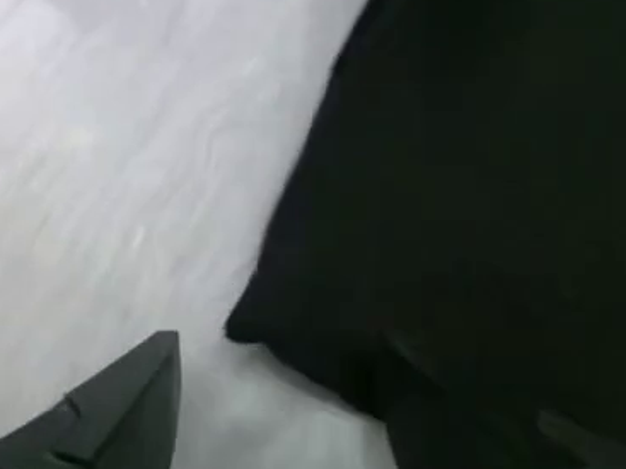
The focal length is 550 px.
Compute the norm of the vector from the spot at 444,128 to the spot at 575,347. (Unit: mm) Answer in JSON.
=> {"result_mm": 58}
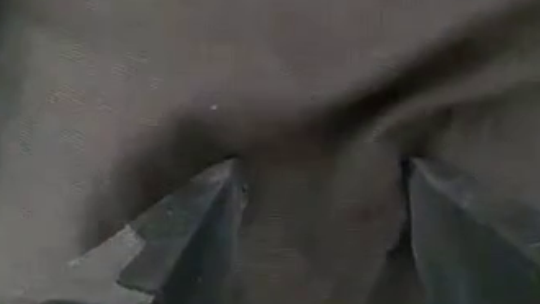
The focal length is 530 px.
Compute the norm of the vector from the spot at 85,97 to the spot at 303,40. (Unit: mm) Answer in JSON.
=> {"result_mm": 47}
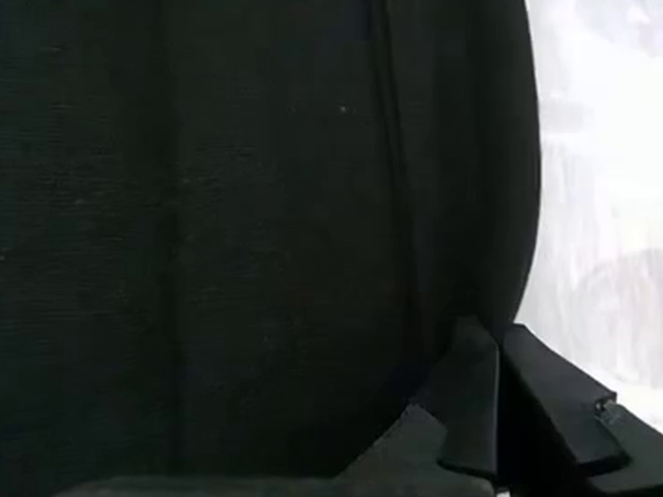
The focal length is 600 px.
Compute the norm of the vector from the spot at 253,180 to the spot at 198,152. (Unit: mm) Answer in JSON.
=> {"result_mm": 10}
